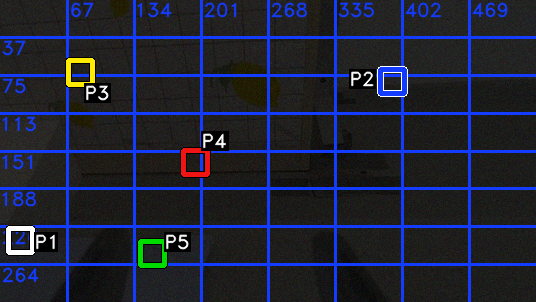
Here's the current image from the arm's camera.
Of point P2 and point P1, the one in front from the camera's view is point P1.
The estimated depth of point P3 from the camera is 0.729 metres.
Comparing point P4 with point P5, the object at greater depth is point P4.
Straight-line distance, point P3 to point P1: 0.453 metres.
